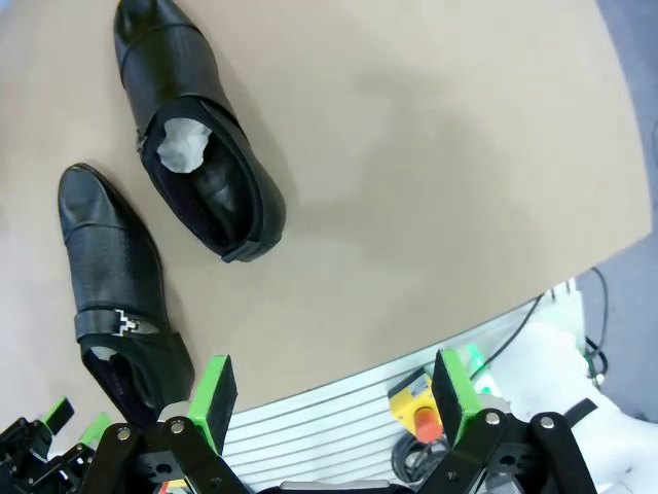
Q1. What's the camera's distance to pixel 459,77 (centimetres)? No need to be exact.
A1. Roughly 30 centimetres.

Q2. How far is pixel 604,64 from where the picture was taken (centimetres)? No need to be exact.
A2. Roughly 28 centimetres.

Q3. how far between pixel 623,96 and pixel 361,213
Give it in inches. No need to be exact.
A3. The distance is about 13 inches.

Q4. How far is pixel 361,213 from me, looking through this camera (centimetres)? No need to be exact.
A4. The camera is 34 centimetres from pixel 361,213.

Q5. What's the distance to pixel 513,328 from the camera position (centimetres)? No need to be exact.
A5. Close to 51 centimetres.

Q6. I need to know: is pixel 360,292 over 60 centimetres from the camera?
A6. No.

